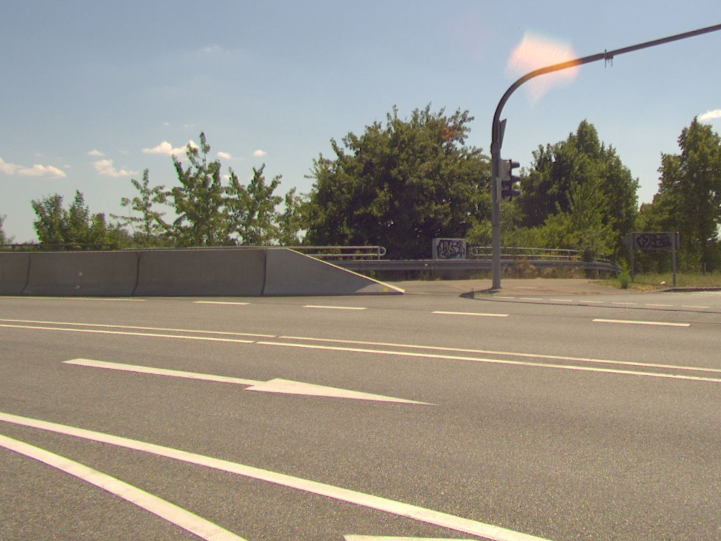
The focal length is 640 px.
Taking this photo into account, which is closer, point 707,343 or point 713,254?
point 707,343

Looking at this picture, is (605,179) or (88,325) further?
(605,179)

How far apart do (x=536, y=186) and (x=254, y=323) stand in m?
23.1

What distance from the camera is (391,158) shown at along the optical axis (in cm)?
2295

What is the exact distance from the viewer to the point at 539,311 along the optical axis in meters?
11.7

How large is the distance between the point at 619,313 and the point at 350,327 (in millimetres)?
4955

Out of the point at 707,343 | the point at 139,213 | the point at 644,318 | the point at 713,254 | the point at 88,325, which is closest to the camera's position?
the point at 707,343

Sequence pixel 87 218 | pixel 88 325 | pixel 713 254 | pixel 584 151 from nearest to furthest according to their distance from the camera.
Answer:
pixel 88 325 → pixel 87 218 → pixel 713 254 → pixel 584 151

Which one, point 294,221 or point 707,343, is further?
point 294,221

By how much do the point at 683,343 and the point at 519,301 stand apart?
605cm

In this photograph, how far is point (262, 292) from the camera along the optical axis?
16.1m

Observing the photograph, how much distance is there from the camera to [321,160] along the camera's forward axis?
991 inches

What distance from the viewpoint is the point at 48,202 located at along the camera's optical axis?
24.4 meters

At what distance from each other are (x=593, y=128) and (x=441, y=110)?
13.5 metres

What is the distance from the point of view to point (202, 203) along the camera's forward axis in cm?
2201

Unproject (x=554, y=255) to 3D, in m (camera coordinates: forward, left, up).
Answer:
(25.09, -7.87, 0.58)

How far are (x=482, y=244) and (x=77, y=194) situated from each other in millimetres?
15093

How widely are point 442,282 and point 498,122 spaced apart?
5.18 metres

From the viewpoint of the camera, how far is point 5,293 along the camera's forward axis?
18.4 meters

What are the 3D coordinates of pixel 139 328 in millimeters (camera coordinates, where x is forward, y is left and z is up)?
(10922, 3590, -918)

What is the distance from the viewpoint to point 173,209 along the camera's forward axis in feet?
72.3

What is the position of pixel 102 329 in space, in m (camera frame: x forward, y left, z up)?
(10.99, 4.21, -0.92)

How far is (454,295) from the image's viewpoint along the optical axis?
15.3 m
